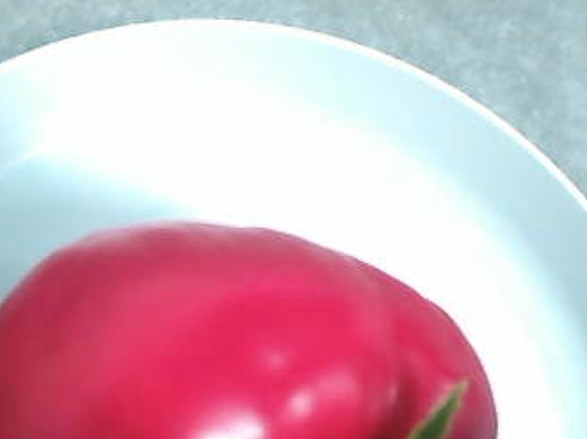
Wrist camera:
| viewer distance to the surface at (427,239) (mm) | 190 |
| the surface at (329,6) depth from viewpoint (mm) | 209 |
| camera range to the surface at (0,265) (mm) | 165 |
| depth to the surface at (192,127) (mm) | 184 |
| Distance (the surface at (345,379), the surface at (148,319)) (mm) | 25 |
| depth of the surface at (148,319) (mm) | 98 |
